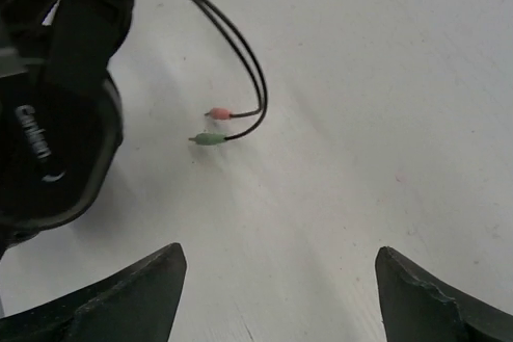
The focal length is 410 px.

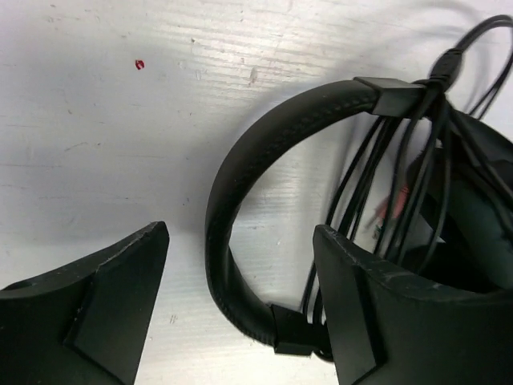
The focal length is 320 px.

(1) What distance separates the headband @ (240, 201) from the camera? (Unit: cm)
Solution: Around 13.5 cm
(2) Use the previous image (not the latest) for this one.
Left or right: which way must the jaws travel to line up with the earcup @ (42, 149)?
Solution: Left
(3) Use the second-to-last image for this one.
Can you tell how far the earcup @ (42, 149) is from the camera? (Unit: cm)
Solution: Around 17.5 cm
